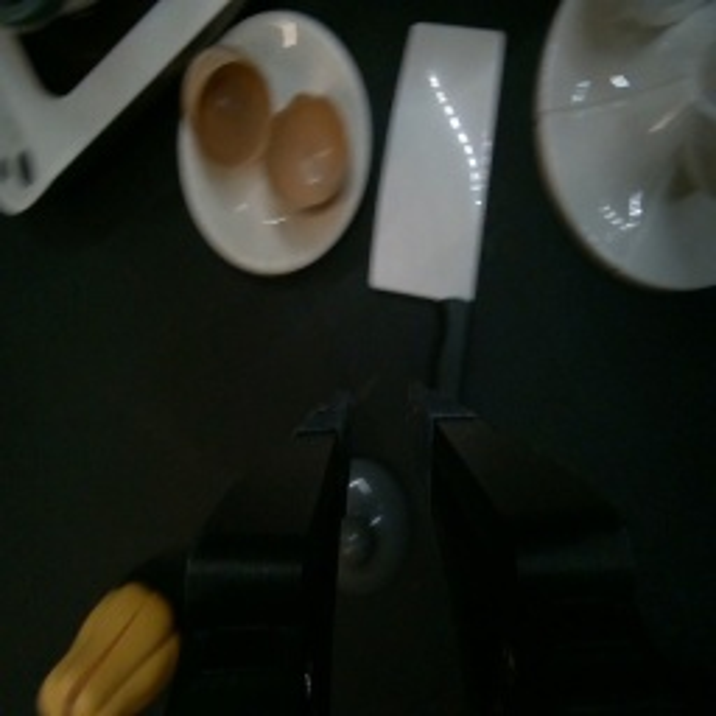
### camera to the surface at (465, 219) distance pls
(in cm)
around 22.6 cm

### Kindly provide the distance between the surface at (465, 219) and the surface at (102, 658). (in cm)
around 24.1 cm

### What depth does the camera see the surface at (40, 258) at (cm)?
around 26.5 cm

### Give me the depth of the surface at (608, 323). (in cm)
around 21.8 cm

